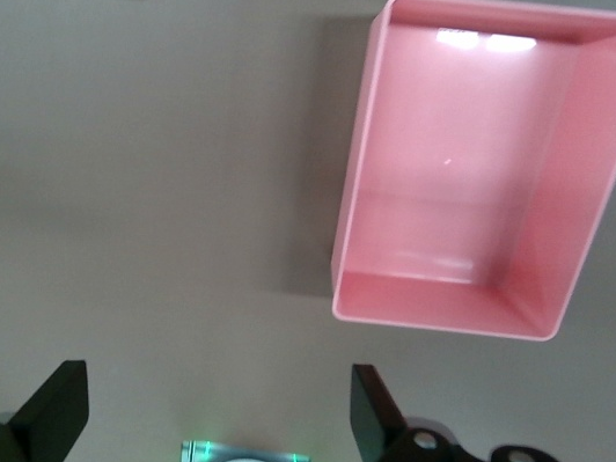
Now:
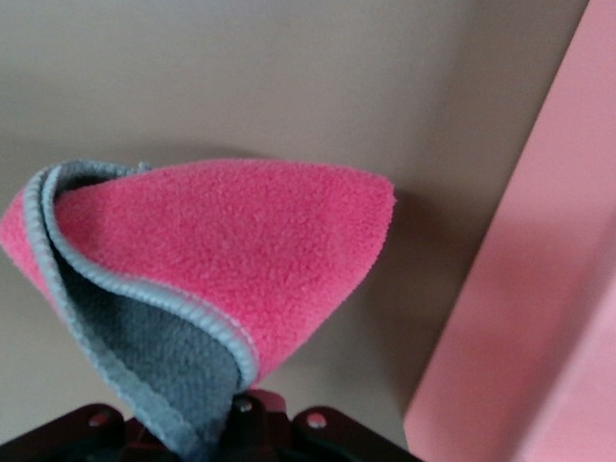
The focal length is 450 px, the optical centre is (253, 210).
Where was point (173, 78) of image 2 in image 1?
[192, 108]
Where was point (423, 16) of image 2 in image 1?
[298, 65]
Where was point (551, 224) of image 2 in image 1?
[357, 147]
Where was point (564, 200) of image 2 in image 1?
[359, 137]
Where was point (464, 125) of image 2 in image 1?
[327, 109]
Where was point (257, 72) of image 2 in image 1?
[229, 100]
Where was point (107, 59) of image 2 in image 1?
[162, 104]
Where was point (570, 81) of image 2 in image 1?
[363, 85]
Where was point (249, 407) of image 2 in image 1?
on the gripper
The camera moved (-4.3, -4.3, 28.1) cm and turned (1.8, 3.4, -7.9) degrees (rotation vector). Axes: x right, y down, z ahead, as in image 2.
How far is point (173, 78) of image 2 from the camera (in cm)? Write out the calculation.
Same point in image 1: (192, 108)
Lens distortion: small
Without the rotation = (192, 108) rotated by (-1.8, -3.4, 7.9) degrees = (179, 113)
Disparity in y = 113 - 78 = 35 px
Pixels from centre = 113 - 210 = -97 px
Depth = (focal length * move down - pixels from centre * move ahead) / disparity = (450 * (-4.3) - (-97) * 28.1) / 35 = (-1935 - (-2725.7)) / 35 = 790.7 / 35 = 22.6 cm
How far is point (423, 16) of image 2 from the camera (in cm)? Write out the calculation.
Same point in image 1: (298, 65)
Lens distortion: small
Without the rotation = (298, 65) rotated by (-1.8, -3.4, 7.9) degrees = (289, 87)
Disparity in x = 289 - 423 = -134 px
Pixels from centre = 289 - 253 = 36 px
Depth = (focal length * move right - pixels from centre * move ahead) / disparity = (450 * (-4.3) - 36 * 28.1) / (-134) = (-1935 - 1011.6) / (-134) = -2946.6 / (-134) = 22.0 cm
